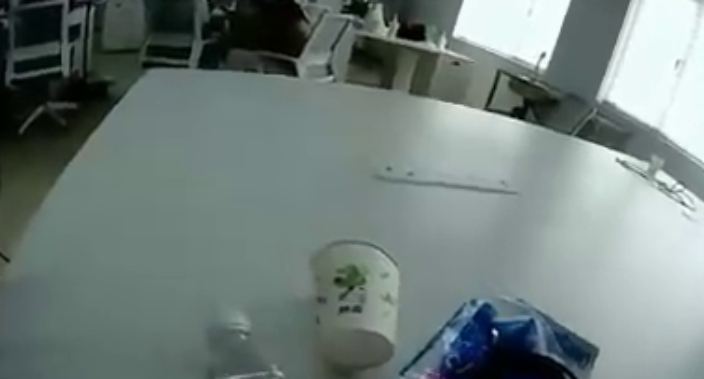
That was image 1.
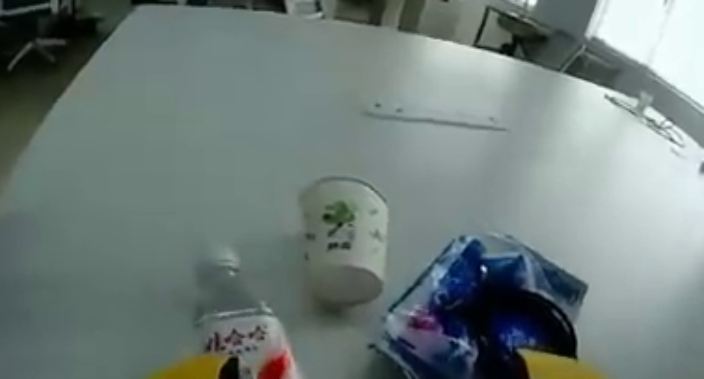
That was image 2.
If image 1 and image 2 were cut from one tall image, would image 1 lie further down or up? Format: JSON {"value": "up"}
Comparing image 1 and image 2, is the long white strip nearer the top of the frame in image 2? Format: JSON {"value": "yes"}
